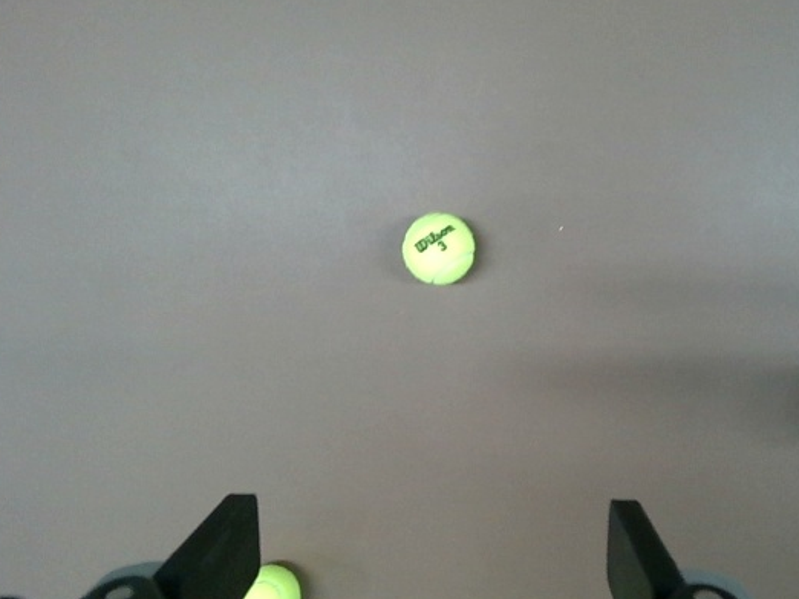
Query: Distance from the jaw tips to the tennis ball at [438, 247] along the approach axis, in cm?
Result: 39.0 cm.
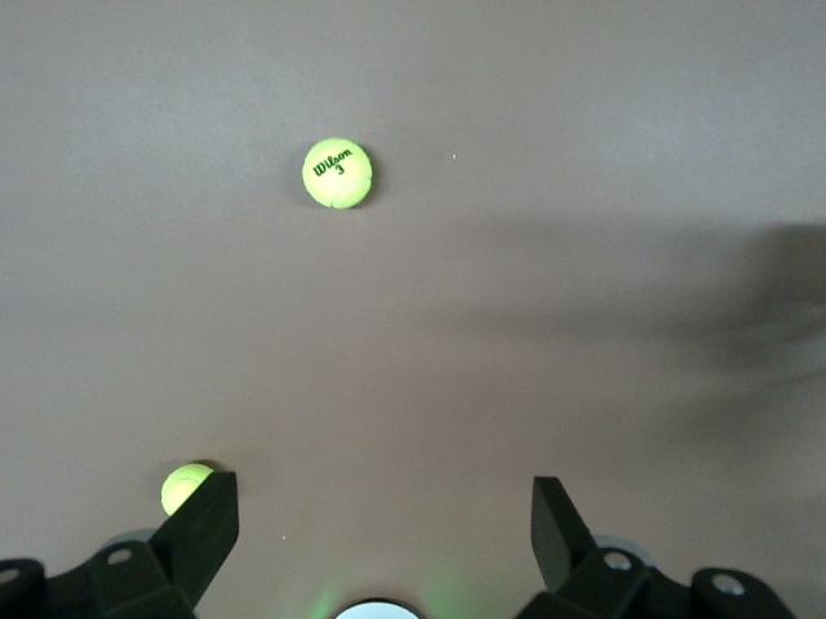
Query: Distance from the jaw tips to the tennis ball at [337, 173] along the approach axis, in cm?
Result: 33.0 cm.
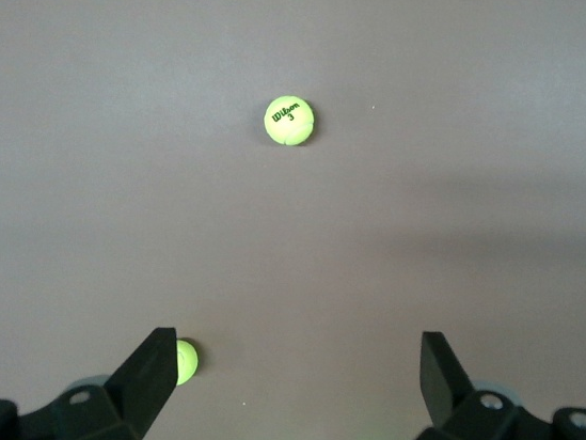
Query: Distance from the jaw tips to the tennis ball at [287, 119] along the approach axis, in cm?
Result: 40.5 cm.
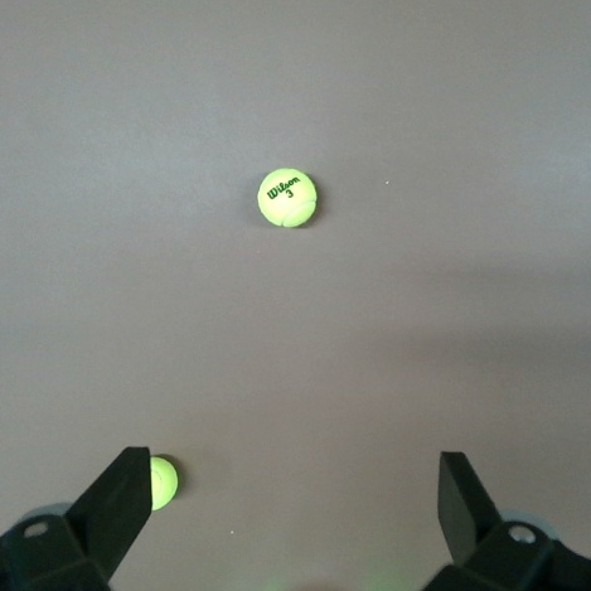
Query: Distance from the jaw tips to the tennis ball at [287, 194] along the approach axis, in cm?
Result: 40.2 cm.
